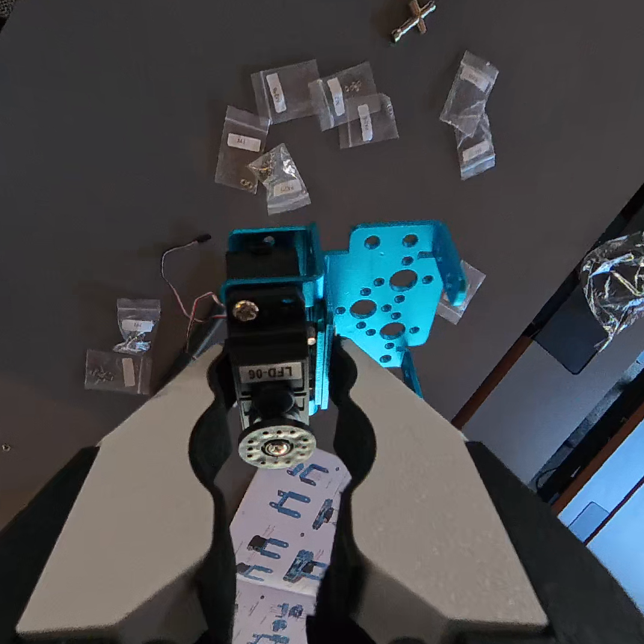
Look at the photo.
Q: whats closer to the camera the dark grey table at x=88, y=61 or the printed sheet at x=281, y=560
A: The dark grey table.
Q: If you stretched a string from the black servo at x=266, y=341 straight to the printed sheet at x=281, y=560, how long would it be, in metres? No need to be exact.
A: 0.55 metres.
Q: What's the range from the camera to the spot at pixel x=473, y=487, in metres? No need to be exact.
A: 0.08 metres.
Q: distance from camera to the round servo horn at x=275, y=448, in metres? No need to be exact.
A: 0.13 metres.
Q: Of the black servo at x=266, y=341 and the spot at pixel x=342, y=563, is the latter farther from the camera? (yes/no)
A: No.
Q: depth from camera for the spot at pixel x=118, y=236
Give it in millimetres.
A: 446 millimetres.
